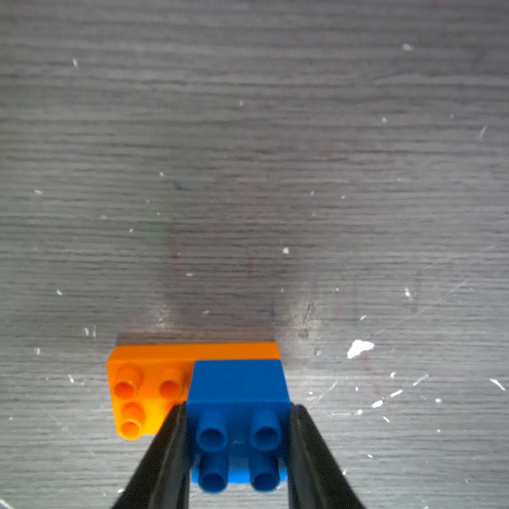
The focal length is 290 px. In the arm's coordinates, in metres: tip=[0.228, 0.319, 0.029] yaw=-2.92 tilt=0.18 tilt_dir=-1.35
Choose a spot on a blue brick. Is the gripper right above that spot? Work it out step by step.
Blue brick: at (237, 404)
Going straight down, the gripper lands at: (249, 418)
Gap right in the image ~ -0.004 m
Gap up in the image ~ 0.010 m
Image right, in the arm's axes = (cos(yaw), sin(yaw)) = (cos(-2.92), sin(-2.92)) = (-0.976, -0.220)
Image up, in the arm's axes = (-sin(yaw), cos(yaw)) = (0.220, -0.976)
Move = gap right * image right + gap up * image up = -0.004 * (-0.976, -0.220) + 0.010 * (0.220, -0.976) = (0.006, -0.009) m
Goal = tip + move = (0.228, 0.319) + (0.006, -0.009) = (0.234, 0.310) m
Distance to move = sqrt(0.006**2 + (-0.009)**2) = 0.011 m
Lined up (within 0.02 m)? 0.011 < 0.02, so yes
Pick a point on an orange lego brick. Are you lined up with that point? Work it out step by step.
Orange lego brick: at (149, 372)
Going straight down, the gripper lands at: (249, 418)
Gap right in the image ~ -0.036 m
Gap up in the image ~ 0.008 m
Image right, in the arm's axes = (cos(yaw), sin(yaw)) = (cos(-2.92), sin(-2.92)) = (-0.976, -0.220)
Image up, in the arm's axes = (-sin(yaw), cos(yaw)) = (0.220, -0.976)
Move = gap right * image right + gap up * image up = -0.036 * (-0.976, -0.220) + 0.008 * (0.220, -0.976) = (0.037, 0.000) m
Goal = tip + move = (0.228, 0.319) + (0.037, 0.000) = (0.265, 0.319) m
Distance to move = sqrt(0.037**2 + 0.000**2) = 0.037 m
Lined up (within 0.02 m)? 0.037 >= 0.02, so no
